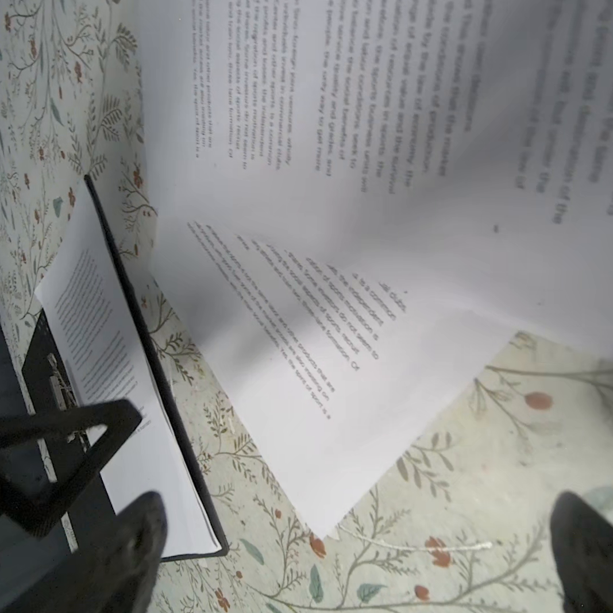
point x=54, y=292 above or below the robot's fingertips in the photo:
Above.
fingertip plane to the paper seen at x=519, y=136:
6.0 centimeters.
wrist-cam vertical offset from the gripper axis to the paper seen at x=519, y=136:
7.5 centimeters up.
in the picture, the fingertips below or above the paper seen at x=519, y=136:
Below.
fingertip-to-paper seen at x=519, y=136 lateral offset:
4.9 centimeters to the right.
